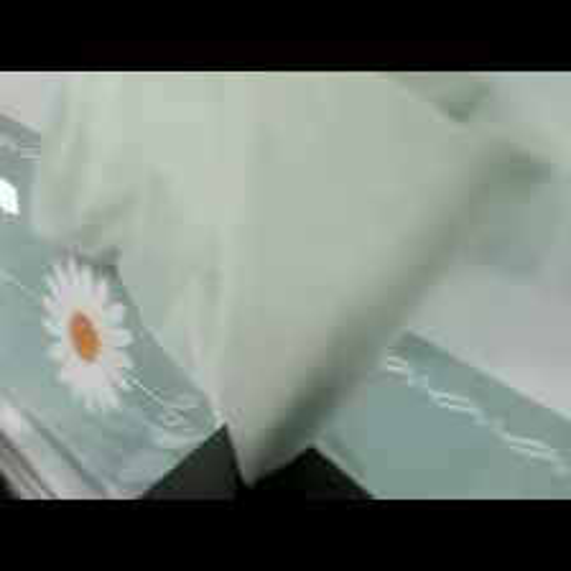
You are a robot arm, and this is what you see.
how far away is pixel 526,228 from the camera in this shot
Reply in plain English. From the lens, pixel 526,228 is about 21.9 centimeters away.
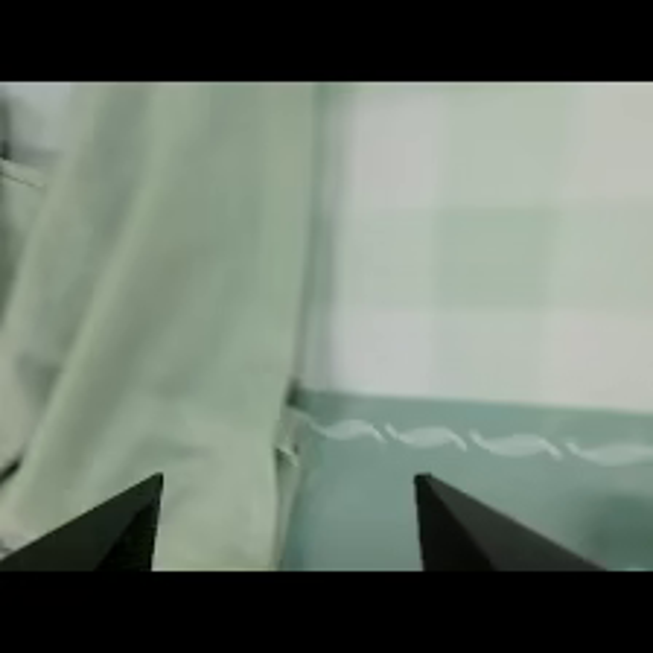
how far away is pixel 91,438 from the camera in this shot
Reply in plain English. From the lens, pixel 91,438 is about 35.2 centimeters away.
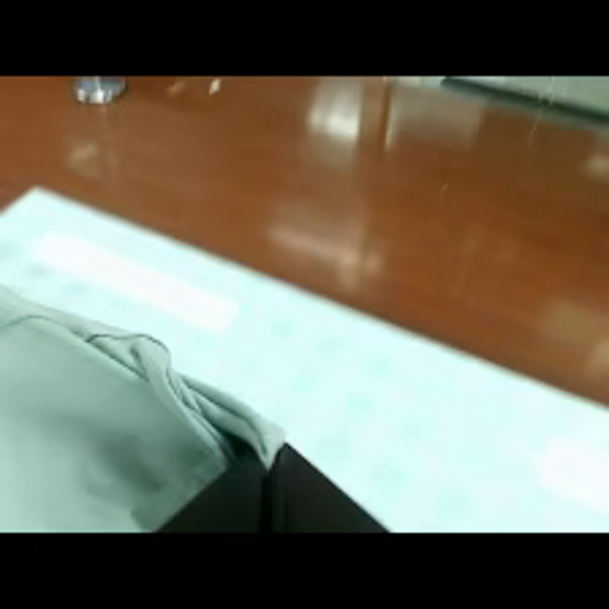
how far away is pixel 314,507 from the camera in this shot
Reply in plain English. From the lens, pixel 314,507 is about 14.5 centimeters away.
